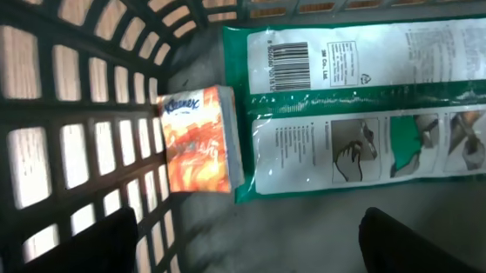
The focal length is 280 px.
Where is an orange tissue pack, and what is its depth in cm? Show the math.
Pixel: (199, 139)
Edges: (194, 90), (206, 191)
Span in the image = √((206 - 194)² + (191 - 90)²) = 102 px
Actual span ≈ 7.1 cm
Distance = focal length × actual span / span in the image = 280 × 7.1 / 102 = 19.5 cm
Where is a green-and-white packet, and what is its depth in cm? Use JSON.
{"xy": [383, 107], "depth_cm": 22.5}
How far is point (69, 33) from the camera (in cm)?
11.7
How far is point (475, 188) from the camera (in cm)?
23.8
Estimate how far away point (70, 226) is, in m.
0.112
